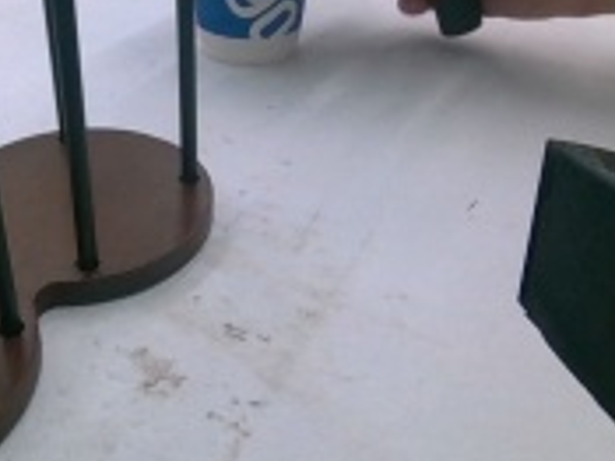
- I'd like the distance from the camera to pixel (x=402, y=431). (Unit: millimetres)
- around 228 mm
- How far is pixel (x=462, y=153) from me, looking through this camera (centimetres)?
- around 36.2 cm
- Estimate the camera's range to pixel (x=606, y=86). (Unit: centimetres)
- around 43.3 cm
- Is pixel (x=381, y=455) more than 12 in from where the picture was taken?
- no
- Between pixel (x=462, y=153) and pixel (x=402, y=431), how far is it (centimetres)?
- around 16.8 cm
